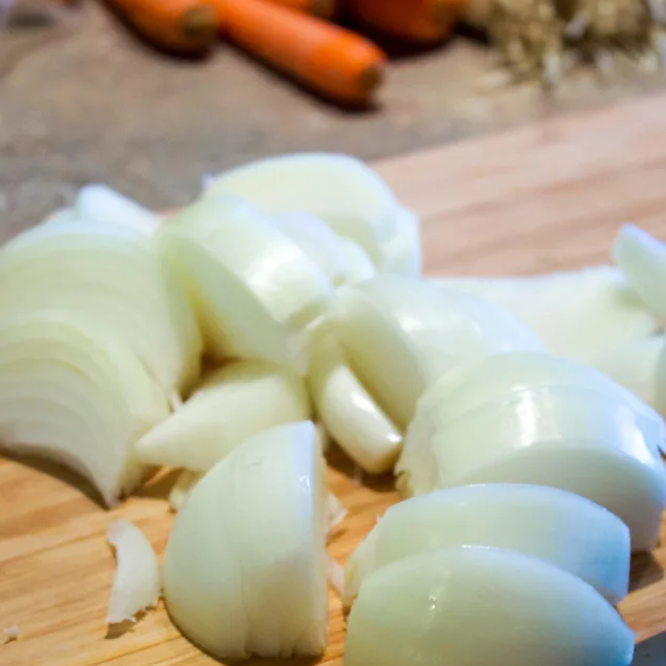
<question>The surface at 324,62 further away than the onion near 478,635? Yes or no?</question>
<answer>yes</answer>
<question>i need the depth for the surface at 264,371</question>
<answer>about 45.6 cm</answer>
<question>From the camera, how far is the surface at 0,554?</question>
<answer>about 43.9 cm</answer>
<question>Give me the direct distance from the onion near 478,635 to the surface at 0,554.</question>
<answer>about 12.3 cm</answer>
